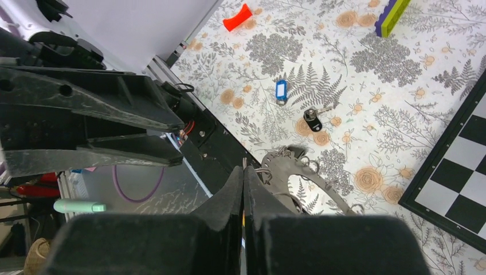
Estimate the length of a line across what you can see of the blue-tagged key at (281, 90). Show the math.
True size ≈ 5.6 cm
Endpoints: (281, 79), (281, 105)
Apparent size = 105 - 79 = 26 px
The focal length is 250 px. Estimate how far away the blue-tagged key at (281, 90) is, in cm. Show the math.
Distance = focal length * true size / apparent size = 250 * 5.6 / 26 = 53.8 cm
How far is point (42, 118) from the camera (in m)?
0.17
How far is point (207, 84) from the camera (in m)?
0.65
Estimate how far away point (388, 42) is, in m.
0.44
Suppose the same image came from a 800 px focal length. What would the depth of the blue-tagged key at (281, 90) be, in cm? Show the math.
Distance = focal length * true size / apparent size = 800 * 5.6 / 26 = 172.3 cm
